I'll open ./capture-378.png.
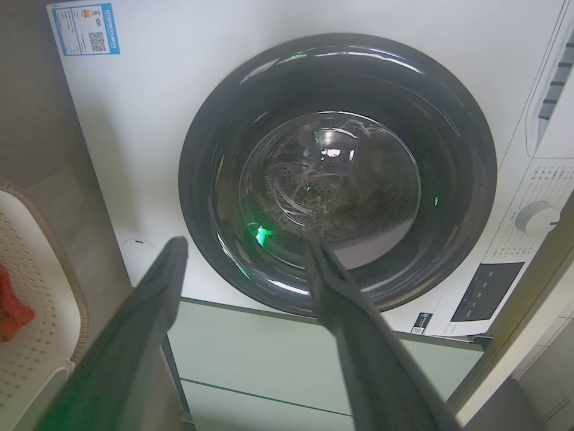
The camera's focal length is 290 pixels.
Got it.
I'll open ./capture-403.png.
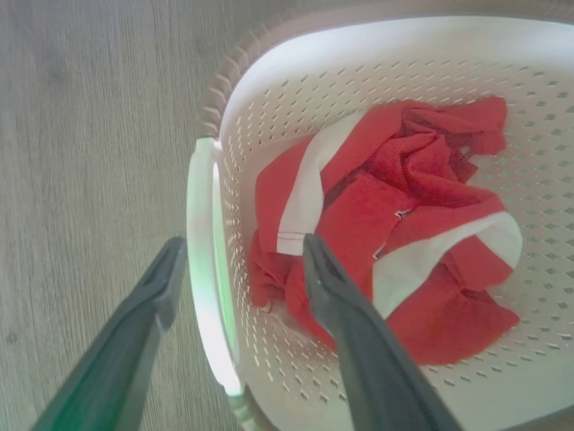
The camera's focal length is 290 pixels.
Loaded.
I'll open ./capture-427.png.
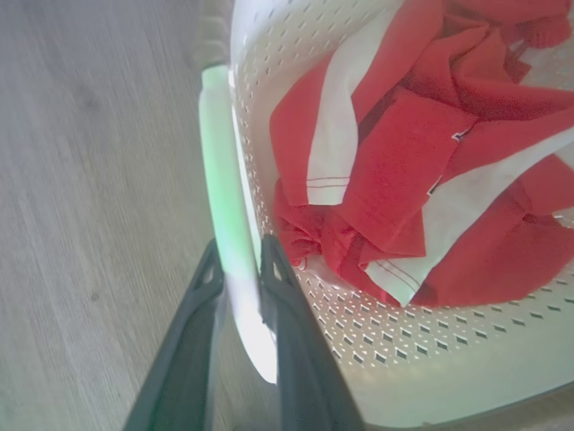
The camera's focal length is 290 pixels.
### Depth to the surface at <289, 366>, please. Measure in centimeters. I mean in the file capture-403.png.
Relative to the camera, the surface at <289, 366> sits at a depth of 20.8 centimetres.

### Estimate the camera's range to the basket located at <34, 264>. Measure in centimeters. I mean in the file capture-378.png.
The basket located at <34, 264> has a depth from the camera of 35.4 centimetres.

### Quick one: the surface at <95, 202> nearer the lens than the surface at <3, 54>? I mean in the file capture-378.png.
no

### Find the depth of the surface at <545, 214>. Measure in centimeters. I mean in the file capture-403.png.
The depth of the surface at <545, 214> is 26.6 centimetres.

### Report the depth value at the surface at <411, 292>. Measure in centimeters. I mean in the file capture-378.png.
In camera coordinates, the surface at <411, 292> has a depth of 55.2 centimetres.

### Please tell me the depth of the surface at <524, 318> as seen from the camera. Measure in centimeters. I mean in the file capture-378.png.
The surface at <524, 318> is at a depth of 62.6 centimetres.

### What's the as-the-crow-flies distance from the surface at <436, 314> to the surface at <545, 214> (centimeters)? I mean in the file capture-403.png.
From the surface at <436, 314> to the surface at <545, 214> it is 13.2 centimetres.

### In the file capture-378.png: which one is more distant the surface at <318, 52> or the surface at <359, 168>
Checking the surface at <318, 52> against the surface at <359, 168>, the farther from the camera turns out to be the surface at <359, 168>.

